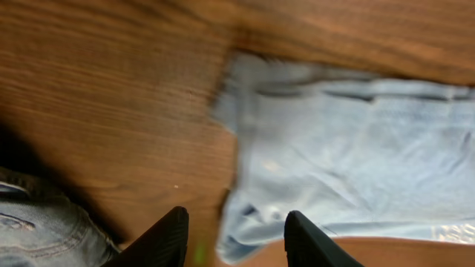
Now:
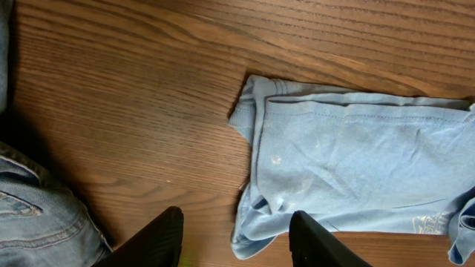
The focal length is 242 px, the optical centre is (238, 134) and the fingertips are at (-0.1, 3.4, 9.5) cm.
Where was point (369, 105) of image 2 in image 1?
[405, 100]
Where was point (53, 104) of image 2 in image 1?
[31, 106]
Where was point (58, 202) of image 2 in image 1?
[51, 215]
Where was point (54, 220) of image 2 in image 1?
[50, 233]
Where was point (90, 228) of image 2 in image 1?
[94, 234]
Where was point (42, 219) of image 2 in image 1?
[37, 232]
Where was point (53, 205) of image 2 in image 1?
[46, 219]
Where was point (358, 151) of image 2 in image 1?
[380, 157]
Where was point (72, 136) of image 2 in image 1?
[60, 140]
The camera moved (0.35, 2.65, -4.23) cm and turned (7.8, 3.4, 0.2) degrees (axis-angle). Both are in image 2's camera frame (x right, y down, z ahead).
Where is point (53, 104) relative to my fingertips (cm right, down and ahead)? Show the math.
Match in image 1: (31, 106)
Lens distortion: small
With the camera's turn undone = (31, 106) rotated by (-7.8, -3.4, -0.2) degrees = (6, 139)
Shift in x = 6 - 53 = -47 px
Pixels from centre = 6 - 238 = -232 px
Depth = (focal length * move right - pixels from centre * move ahead) / shift = (242 * 0.35 - (-232) * (-4.23)) / (-47) = (84.7 - 981.36) / (-47) = -896.66 / (-47) = 19.1 cm
Right of the camera: about -14.8 cm
Down from the camera: about -2.3 cm
Offset = (right, down, depth) - fingertips = (-14.8, -2.3, 19.1) - (-0.1, 3.4, 9.5) = (-14.7, -5.7, 9.6) cm
Between the fingers? no
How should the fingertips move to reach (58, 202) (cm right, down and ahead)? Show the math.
Match in image 1: (51, 215)
Lens distortion: small
With the camera's turn undone = (51, 215) rotated by (-7.8, -3.4, -0.2) degrees = (15, 260)
Shift in y = 260 - 202 = 58 px
Pixels from centre = 260 - 134 = 126 px
Depth = (focal length * move down - pixels from centre * move ahead) / shift = (242 * 2.65 - 126 * (-4.23)) / 58 = (641.3 - (-532.98)) / 58 = 1174.28 / 58 = 20.2 cm
Right of the camera: about -15.2 cm
Down from the camera: about 5.8 cm
Offset = (right, down, depth) - fingertips = (-15.2, 5.8, 20.2) - (-0.1, 3.4, 9.5) = (-15.1, 2.4, 10.7) cm
Between the fingers? no
